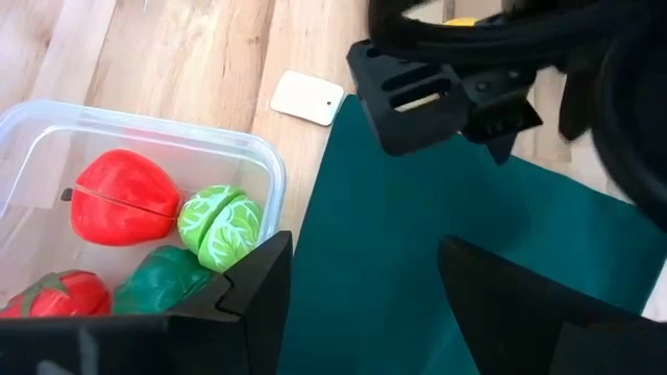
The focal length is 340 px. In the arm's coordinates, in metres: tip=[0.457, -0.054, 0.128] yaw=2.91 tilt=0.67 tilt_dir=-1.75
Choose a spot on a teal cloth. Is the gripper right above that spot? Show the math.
Teal cloth: at (417, 240)
Where the gripper would land: (354, 275)
Offset right in the picture ≈ 0.042 m
Offset up in the picture ≈ 0.023 m
Picture right, in the arm's axes = (cos(yaw), sin(yaw)) = (cos(2.91), sin(2.91)) = (-0.973, 0.230)
Picture up, in the arm's axes = (-sin(yaw), cos(yaw)) = (-0.230, -0.973)
Move = offset right · picture right + offset up · picture up = 0.042 · (-0.973, 0.230) + 0.023 · (-0.230, -0.973) = (-0.046, -0.013) m
New position = tip + move = (0.457, -0.054) + (-0.046, -0.013) = (0.411, -0.067) m
Length of the move = √((-0.046)² + (-0.013)²) = 0.048 m
Lined up (within 0.02 m)? 0.048 ≥ 0.02, so no
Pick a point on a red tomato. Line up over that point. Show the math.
Red tomato: at (52, 297)
Where the gripper would land: (354, 275)
Offset right in the picture ≈ -0.164 m
Offset up in the picture ≈ -0.015 m
Picture right, in the arm's axes = (cos(yaw), sin(yaw)) = (cos(2.91), sin(2.91)) = (-0.973, 0.230)
Picture up, in the arm's axes = (-sin(yaw), cos(yaw)) = (-0.230, -0.973)
Move = offset right · picture right + offset up · picture up = -0.164 · (-0.973, 0.230) + (-0.015) · (-0.230, -0.973) = (0.163, -0.023) m
New position = tip + move = (0.457, -0.054) + (0.163, -0.023) = (0.620, -0.077) m
Length of the move = √(0.163² + (-0.023)²) = 0.165 m
Lined up already (within 0.02 m)? 0.165 ≥ 0.02, so no
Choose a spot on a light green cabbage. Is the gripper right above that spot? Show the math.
Light green cabbage: at (220, 223)
Where the gripper would land: (354, 275)
Offset right in the picture ≈ -0.076 m
Offset up in the picture ≈ 0.026 m
Picture right, in the arm's axes = (cos(yaw), sin(yaw)) = (cos(2.91), sin(2.91)) = (-0.973, 0.230)
Picture up, in the arm's axes = (-sin(yaw), cos(yaw)) = (-0.230, -0.973)
Move = offset right · picture right + offset up · picture up = -0.076 · (-0.973, 0.230) + 0.026 · (-0.230, -0.973) = (0.068, -0.043) m
New position = tip + move = (0.457, -0.054) + (0.068, -0.043) = (0.525, -0.097) m
Length of the move = √(0.068² + (-0.043)²) = 0.080 m
Lined up (within 0.02 m)? 0.080 ≥ 0.02, so no
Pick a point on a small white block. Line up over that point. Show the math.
Small white block: at (307, 99)
Where the gripper would land: (354, 275)
Offset right in the picture ≈ -0.033 m
Offset up in the picture ≈ 0.130 m
Picture right, in the arm's axes = (cos(yaw), sin(yaw)) = (cos(2.91), sin(2.91)) = (-0.973, 0.230)
Picture up, in the arm's axes = (-sin(yaw), cos(yaw)) = (-0.230, -0.973)
Move = offset right · picture right + offset up · picture up = -0.033 · (-0.973, 0.230) + 0.130 · (-0.230, -0.973) = (0.002, -0.134) m
New position = tip + move = (0.457, -0.054) + (0.002, -0.134) = (0.459, -0.188) m
Length of the move = √(0.002² + (-0.134)²) = 0.134 m
Lined up already (within 0.02 m)? 0.134 ≥ 0.02, so no
